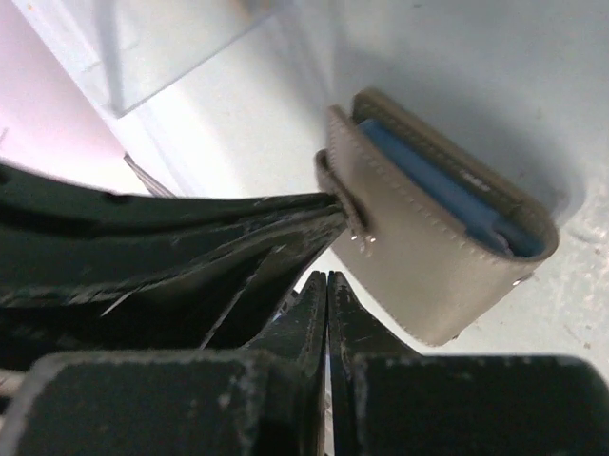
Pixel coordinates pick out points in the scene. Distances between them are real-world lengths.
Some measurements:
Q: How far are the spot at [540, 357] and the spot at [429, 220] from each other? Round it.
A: 8 centimeters
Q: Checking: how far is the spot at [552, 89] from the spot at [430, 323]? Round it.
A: 10 centimeters
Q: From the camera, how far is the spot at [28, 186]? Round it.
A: 11 centimeters
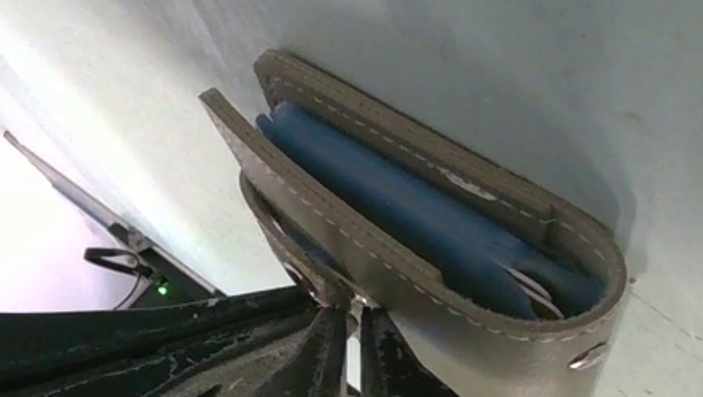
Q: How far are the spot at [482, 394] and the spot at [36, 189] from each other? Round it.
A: 75 centimeters
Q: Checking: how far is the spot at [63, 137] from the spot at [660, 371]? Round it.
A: 38 centimeters
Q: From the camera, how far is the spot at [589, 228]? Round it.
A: 9 centimeters
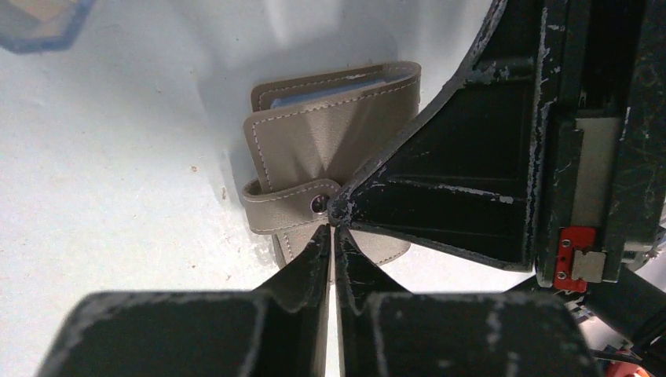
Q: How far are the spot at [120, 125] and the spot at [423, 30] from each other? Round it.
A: 13 centimeters
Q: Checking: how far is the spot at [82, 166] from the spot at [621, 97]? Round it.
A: 16 centimeters
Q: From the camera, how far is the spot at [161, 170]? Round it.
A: 13 centimeters
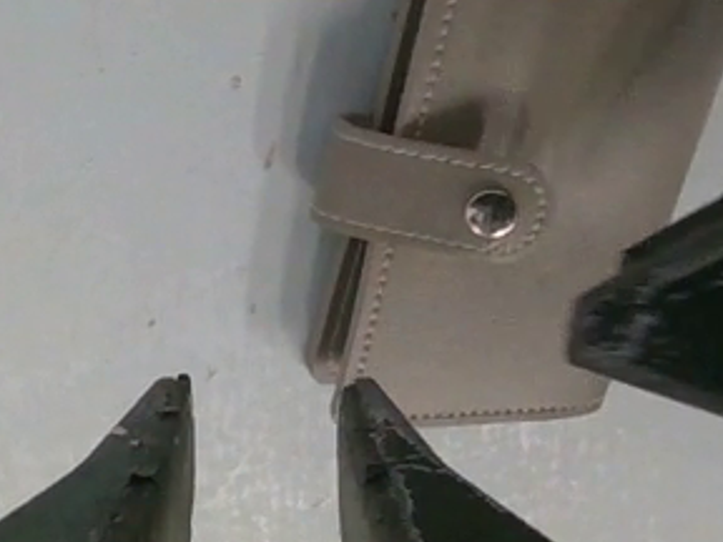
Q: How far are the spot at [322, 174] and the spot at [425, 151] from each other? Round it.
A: 2 centimeters
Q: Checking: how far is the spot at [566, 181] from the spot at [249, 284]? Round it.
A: 7 centimeters
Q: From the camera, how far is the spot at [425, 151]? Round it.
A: 21 centimeters
